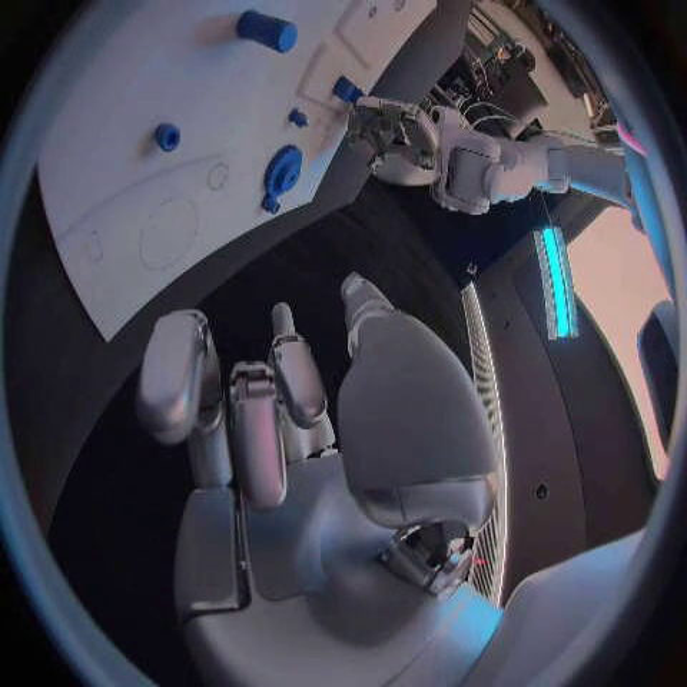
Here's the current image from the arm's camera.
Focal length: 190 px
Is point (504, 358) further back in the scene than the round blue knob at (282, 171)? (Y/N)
Y
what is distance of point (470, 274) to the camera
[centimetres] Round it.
About 230 cm.
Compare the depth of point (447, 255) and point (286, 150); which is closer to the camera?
Should be point (286, 150).
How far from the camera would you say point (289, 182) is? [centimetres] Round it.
It's roughly 22 cm from the lens.
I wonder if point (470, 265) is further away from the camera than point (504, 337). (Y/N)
Y
